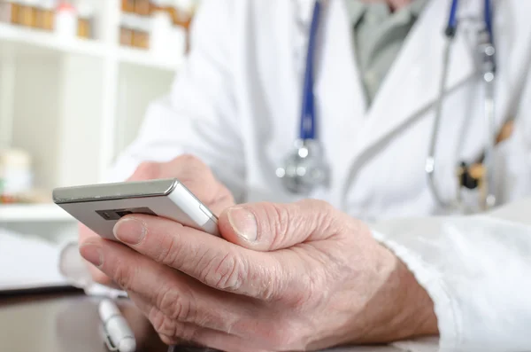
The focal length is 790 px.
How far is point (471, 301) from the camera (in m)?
0.483
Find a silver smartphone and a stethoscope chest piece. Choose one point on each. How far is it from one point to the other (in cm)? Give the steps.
Silver smartphone: at (134, 201), depth ≈ 40.0 cm
Stethoscope chest piece: at (304, 168), depth ≈ 83.9 cm
Offset in the image plane ≈ 11.0 cm
Depth offset = 83.9 - 40.0 = 43.9 cm
Straight-line distance = sqrt(offset in the image plane^2 + depth offset^2) = sqrt(11.0^2 + 43.9^2) = 45.3 cm
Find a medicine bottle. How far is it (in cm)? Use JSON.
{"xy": [142, 33], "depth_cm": 165.6}
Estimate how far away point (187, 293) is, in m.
0.453
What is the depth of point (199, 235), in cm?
41.9
